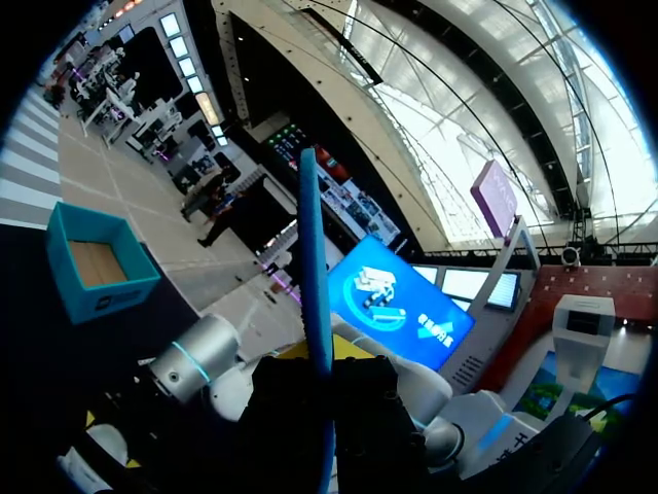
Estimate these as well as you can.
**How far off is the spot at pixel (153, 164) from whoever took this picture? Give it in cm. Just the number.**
445.9

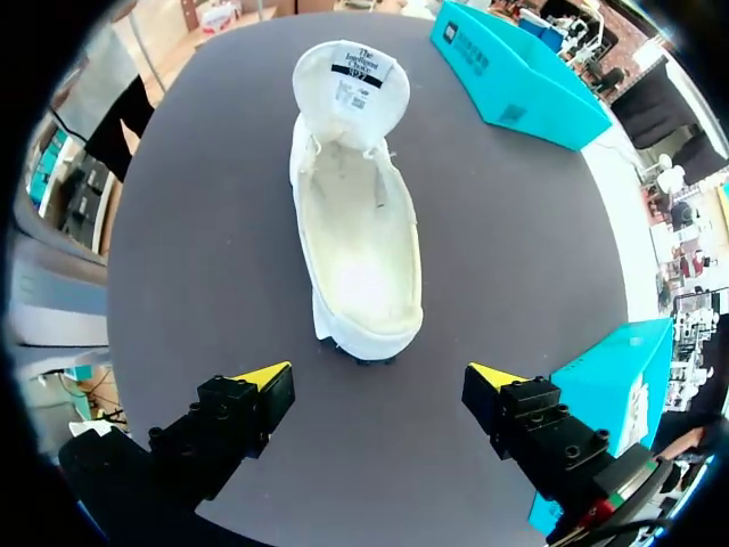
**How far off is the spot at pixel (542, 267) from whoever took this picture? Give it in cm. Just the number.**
28.2

